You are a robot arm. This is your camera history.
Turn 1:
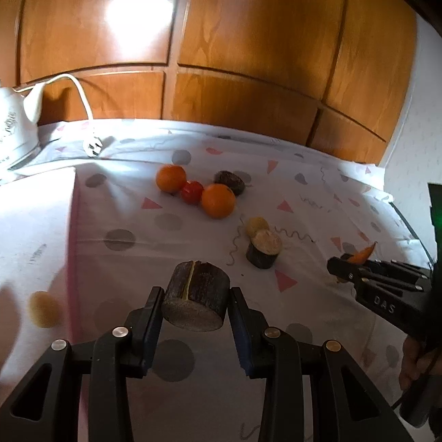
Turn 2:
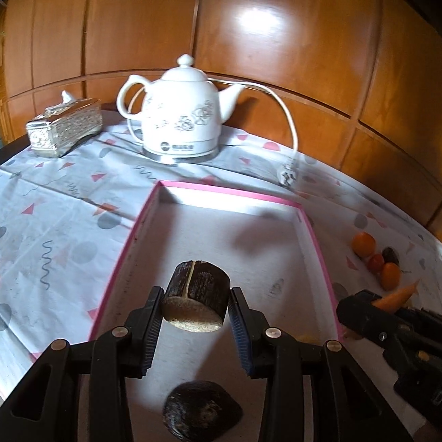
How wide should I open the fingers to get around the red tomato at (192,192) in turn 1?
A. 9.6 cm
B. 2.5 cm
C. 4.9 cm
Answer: B. 2.5 cm
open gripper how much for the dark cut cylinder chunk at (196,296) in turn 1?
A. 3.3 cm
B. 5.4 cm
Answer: A. 3.3 cm
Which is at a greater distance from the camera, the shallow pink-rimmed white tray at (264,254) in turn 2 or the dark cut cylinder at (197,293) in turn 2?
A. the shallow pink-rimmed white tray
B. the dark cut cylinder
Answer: A. the shallow pink-rimmed white tray
